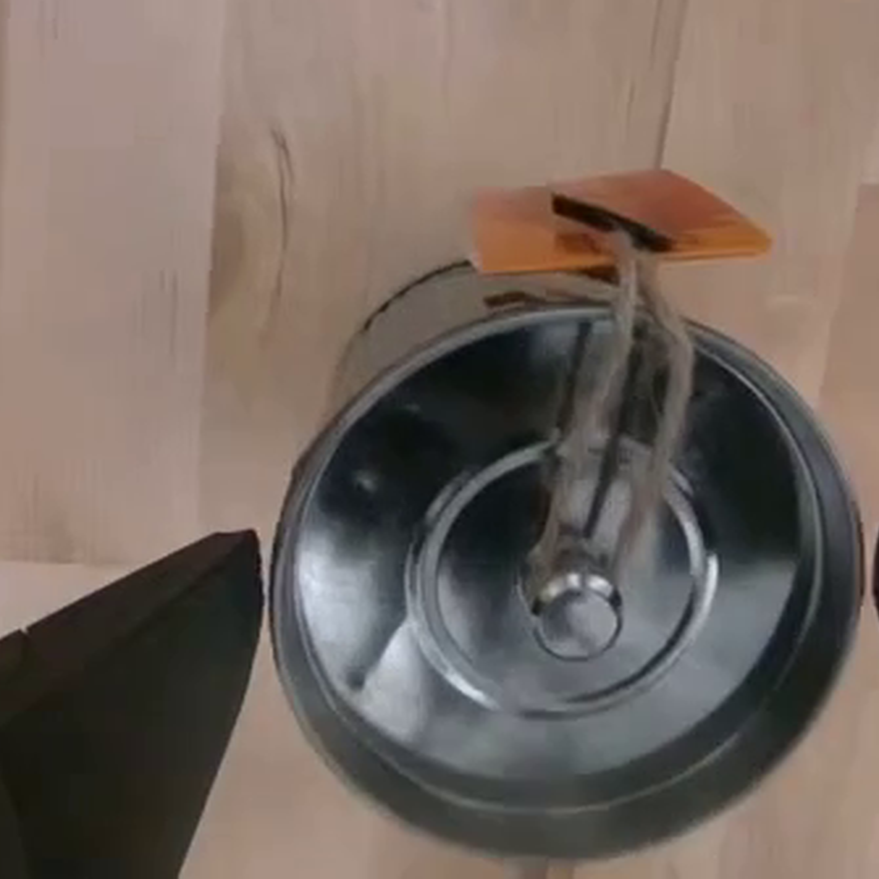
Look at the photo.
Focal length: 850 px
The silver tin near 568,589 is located 0.5 cm from the end effector's fingertips.
